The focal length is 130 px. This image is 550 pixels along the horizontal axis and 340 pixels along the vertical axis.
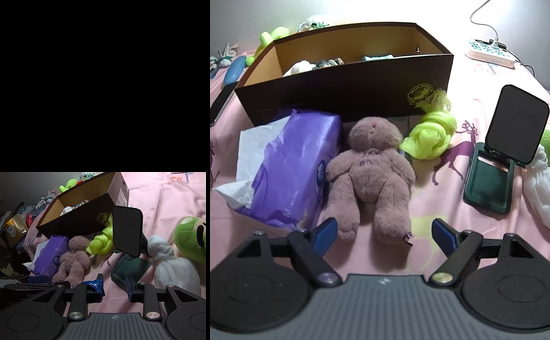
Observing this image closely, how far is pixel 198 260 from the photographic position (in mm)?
170

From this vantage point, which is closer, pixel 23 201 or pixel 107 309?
pixel 107 309

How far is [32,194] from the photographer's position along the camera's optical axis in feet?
3.47

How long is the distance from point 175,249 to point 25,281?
0.33 metres

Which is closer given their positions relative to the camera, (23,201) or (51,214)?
(51,214)

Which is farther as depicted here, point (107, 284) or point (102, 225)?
point (102, 225)

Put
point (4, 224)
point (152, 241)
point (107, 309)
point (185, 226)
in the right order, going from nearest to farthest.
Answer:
point (185, 226)
point (152, 241)
point (107, 309)
point (4, 224)

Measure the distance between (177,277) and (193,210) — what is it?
7.46 inches

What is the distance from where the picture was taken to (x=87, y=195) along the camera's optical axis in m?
0.52

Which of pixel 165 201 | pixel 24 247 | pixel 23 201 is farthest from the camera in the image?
pixel 23 201

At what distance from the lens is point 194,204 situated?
0.25 metres

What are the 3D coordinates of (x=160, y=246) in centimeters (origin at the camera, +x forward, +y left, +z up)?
(20.4, -9.6, 1.4)

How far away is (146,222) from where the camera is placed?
317 mm

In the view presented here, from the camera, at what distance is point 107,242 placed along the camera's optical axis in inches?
12.44

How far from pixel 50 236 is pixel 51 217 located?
107 mm

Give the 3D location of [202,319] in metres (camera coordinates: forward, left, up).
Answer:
(0.043, -0.046, -0.032)

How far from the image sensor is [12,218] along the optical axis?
862 mm

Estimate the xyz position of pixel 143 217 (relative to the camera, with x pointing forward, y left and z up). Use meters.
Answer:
(0.335, -0.111, 0.105)

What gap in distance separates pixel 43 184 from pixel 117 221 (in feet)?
3.36

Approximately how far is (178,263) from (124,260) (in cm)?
13.1

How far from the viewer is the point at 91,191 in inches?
19.65

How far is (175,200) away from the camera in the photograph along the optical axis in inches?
12.10

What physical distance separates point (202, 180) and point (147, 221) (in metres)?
0.27
